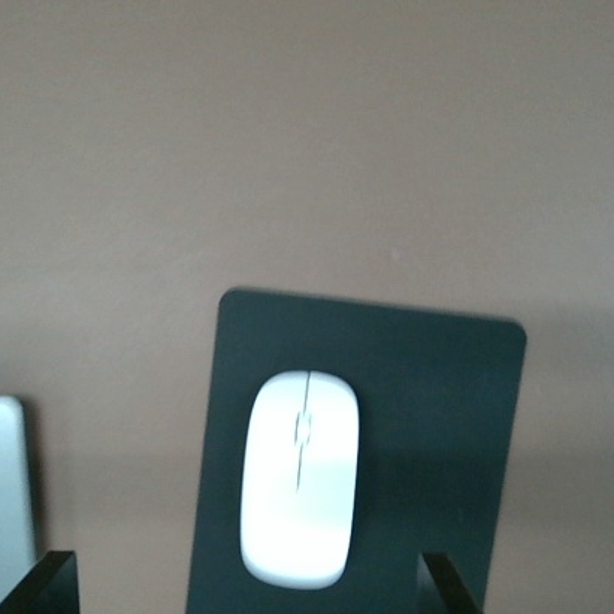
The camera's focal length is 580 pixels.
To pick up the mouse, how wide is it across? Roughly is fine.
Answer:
It measures about 58 millimetres.
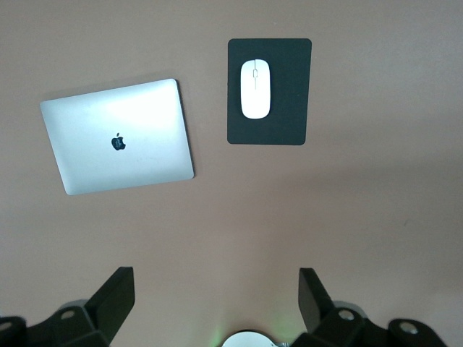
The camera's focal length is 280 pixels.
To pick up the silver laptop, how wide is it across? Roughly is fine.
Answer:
It measures about 211 millimetres.
